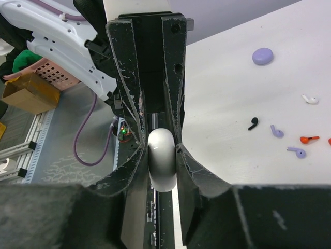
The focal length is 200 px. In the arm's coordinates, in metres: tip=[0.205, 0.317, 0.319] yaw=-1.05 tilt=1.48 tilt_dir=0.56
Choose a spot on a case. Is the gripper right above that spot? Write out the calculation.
Case: at (162, 159)
Going straight down, the gripper lands at: (163, 147)
Error right in the picture ≈ 0.002 m
Error up in the picture ≈ -0.012 m
Picture right, in the arm's axes = (cos(yaw), sin(yaw)) = (cos(-1.05), sin(-1.05)) = (0.498, -0.867)
Picture up, in the arm's axes = (-sin(yaw), cos(yaw)) = (0.867, 0.498)
Move = error right × picture right + error up × picture up = 0.002 × (0.498, -0.867) + (-0.012) × (0.867, 0.498) = (-0.009, -0.008) m
Target = tip + move = (0.205, 0.317) + (-0.009, -0.008) = (0.196, 0.309) m
Distance to move = √((-0.009)² + (-0.008)²) = 0.012 m
Lined up (within 0.02 m)? 0.012 < 0.02, so yes
